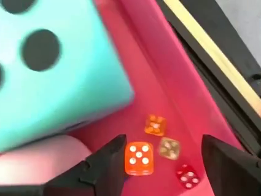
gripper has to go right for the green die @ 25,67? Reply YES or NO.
NO
